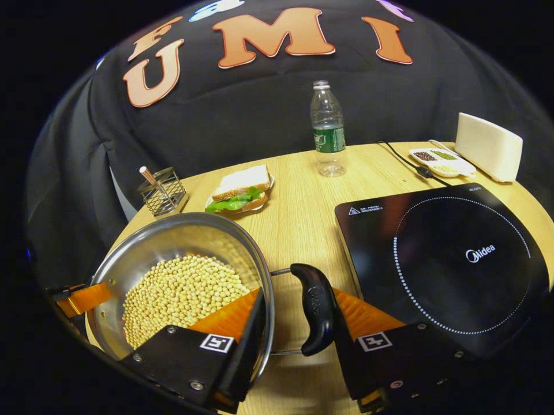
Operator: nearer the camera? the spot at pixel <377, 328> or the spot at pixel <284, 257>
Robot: The spot at pixel <377, 328>
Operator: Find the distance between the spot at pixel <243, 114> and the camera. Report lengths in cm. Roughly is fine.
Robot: 62 cm
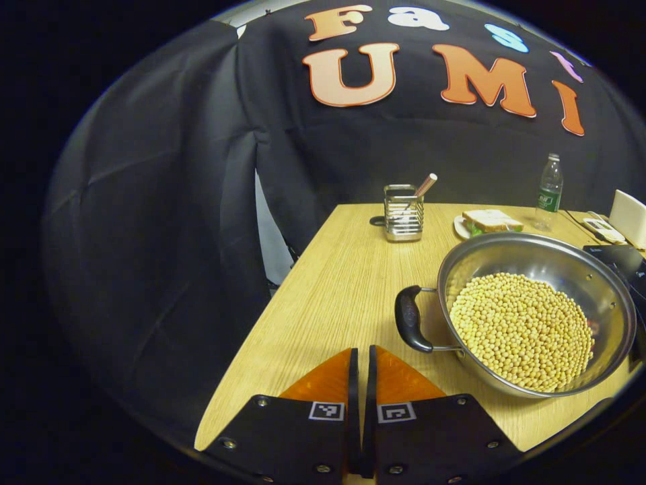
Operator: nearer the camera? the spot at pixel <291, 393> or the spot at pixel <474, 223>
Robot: The spot at pixel <291, 393>
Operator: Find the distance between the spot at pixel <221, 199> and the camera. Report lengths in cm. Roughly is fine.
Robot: 57 cm
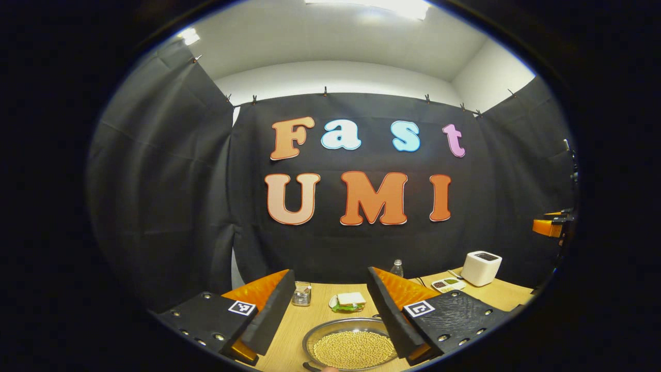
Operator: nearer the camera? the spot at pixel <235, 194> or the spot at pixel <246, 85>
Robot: The spot at pixel <235, 194>
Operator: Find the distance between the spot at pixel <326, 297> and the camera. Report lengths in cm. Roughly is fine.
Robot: 57 cm
